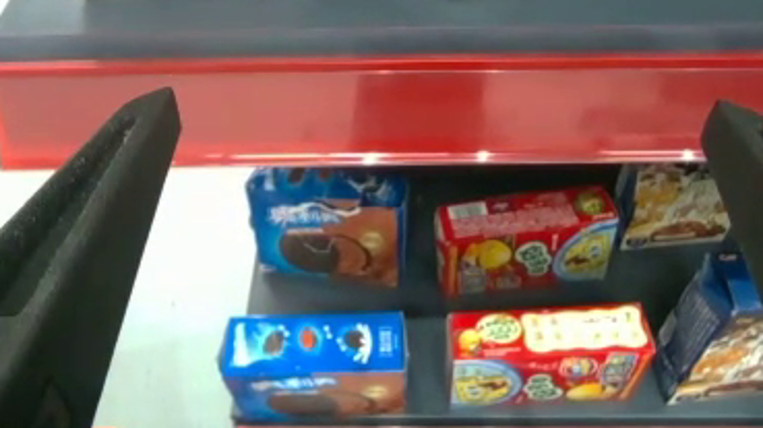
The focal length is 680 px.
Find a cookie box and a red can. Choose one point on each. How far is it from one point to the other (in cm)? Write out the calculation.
Cookie box: at (532, 354), depth ~ 47.4 cm
Red can: at (526, 240), depth ~ 52.8 cm
Offset in the image plane ~ 7.4 cm
Depth offset = 52.8 - 47.4 = 5.4 cm
Distance = sqrt(offset in the image plane**2 + depth offset**2) = sqrt(7.4**2 + 5.4**2) = 9.2 cm
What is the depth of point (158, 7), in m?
0.247
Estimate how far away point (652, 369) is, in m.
0.526
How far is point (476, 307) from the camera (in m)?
0.567
